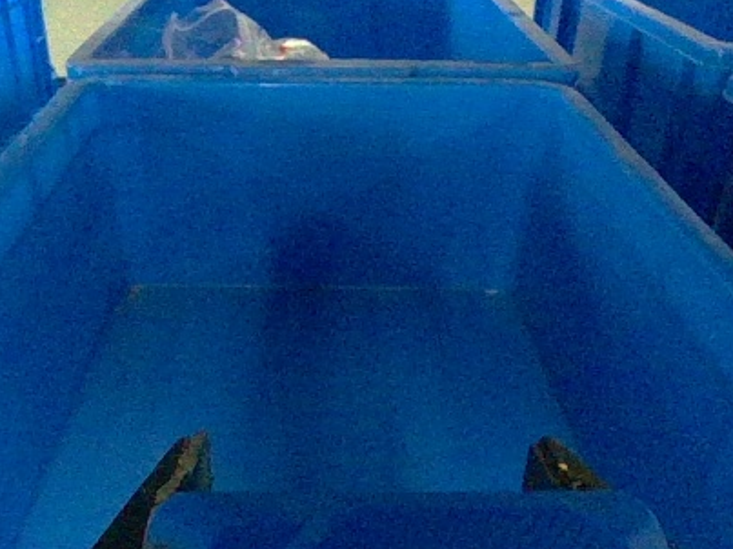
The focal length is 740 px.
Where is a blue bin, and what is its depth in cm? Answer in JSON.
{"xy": [462, 17], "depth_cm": 77.8}
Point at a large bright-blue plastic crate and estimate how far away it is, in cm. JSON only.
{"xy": [657, 33], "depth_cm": 55.3}
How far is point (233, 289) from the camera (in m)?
0.530
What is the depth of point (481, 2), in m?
0.708
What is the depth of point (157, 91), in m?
0.465
